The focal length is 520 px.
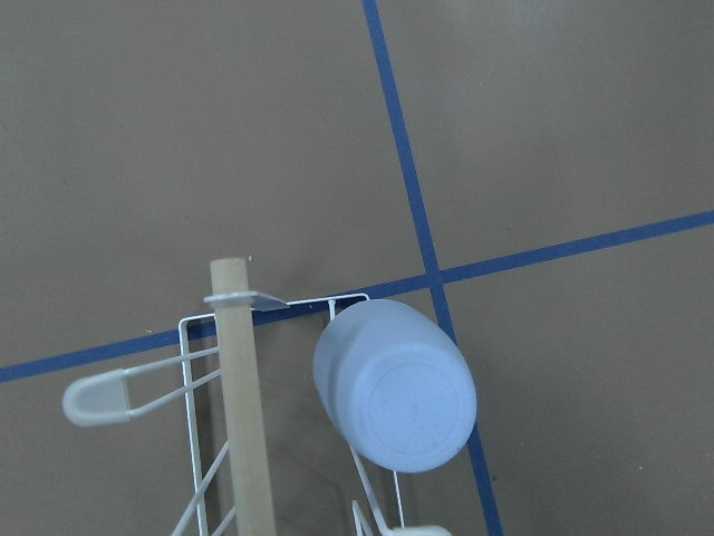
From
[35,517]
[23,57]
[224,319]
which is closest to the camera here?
[224,319]

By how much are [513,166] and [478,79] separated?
73mm

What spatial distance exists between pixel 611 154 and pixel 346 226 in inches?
8.27

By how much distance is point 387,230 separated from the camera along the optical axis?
38.3cm

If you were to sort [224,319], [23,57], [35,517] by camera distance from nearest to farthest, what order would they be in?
[224,319] → [35,517] → [23,57]

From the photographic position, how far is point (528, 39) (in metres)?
0.401

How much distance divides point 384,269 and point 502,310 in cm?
9.2

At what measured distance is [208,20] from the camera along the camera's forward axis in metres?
0.394

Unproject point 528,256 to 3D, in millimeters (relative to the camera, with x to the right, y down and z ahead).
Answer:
(127, -10, 386)

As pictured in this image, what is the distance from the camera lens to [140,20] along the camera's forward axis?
39.2 centimetres

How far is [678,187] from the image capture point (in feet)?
1.293

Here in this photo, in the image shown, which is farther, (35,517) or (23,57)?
(23,57)

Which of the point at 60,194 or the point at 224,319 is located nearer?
the point at 224,319

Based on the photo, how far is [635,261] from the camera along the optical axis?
0.388m

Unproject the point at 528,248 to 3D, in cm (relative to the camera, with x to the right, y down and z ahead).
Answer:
(12.8, -1.6, 38.6)

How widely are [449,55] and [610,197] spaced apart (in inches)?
6.45

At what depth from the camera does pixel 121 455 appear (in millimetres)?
361

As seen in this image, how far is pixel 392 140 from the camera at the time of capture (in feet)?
1.280

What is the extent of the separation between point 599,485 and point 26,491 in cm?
40.4

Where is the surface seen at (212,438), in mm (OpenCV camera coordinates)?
(-101, 118, 363)

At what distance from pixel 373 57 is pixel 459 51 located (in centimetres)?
6.6

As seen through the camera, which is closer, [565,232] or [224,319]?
[224,319]

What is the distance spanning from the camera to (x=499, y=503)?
368 mm
